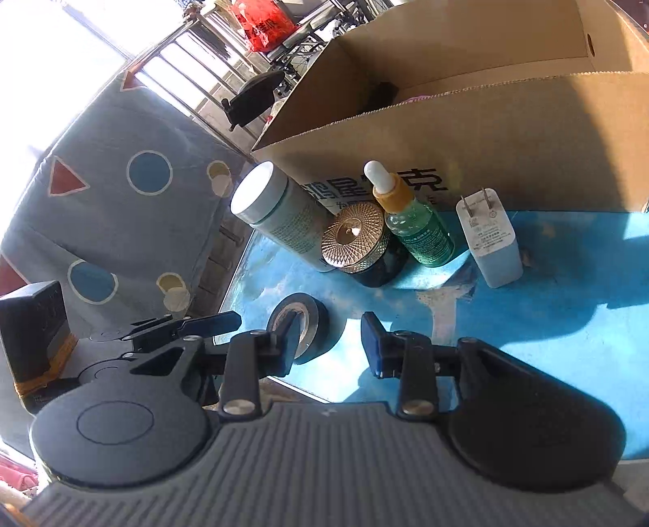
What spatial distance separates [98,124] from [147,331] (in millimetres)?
1335

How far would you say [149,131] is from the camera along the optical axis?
3.860 ft

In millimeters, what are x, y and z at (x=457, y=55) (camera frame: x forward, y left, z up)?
(295, -159, 235)

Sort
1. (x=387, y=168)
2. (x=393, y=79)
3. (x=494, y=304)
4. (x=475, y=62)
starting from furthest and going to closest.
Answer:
1. (x=393, y=79)
2. (x=475, y=62)
3. (x=387, y=168)
4. (x=494, y=304)

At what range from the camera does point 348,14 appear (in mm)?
1064

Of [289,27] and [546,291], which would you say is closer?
[546,291]

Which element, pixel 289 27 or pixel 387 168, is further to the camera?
pixel 289 27

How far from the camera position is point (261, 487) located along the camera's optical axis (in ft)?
0.110

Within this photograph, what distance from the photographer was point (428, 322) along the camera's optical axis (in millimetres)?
206

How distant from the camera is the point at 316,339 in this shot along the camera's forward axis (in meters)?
0.247

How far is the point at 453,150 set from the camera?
0.174 metres

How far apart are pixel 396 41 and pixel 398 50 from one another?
0.013 metres

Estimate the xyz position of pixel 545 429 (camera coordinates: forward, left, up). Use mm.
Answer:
(39, -42, -36)

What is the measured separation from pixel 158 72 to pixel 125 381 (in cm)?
176.6

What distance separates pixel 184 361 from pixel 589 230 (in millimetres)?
237

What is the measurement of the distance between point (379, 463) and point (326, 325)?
0.729 ft

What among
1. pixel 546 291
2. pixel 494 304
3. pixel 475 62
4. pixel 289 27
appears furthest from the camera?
pixel 289 27

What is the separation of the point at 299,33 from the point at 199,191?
897 millimetres

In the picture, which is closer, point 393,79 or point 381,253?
point 381,253

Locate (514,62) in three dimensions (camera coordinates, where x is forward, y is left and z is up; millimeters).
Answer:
(265, -224, 222)

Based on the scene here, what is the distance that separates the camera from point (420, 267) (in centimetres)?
23.3

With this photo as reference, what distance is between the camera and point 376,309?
24.0 cm

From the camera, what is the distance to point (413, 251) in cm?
21.4
